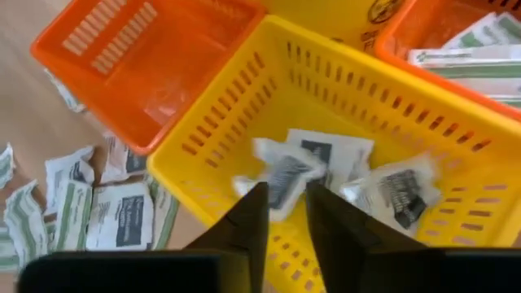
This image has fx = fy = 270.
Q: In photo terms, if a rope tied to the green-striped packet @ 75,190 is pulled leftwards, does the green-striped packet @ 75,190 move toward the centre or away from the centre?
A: away from the centre
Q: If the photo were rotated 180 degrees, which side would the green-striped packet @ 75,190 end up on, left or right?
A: right
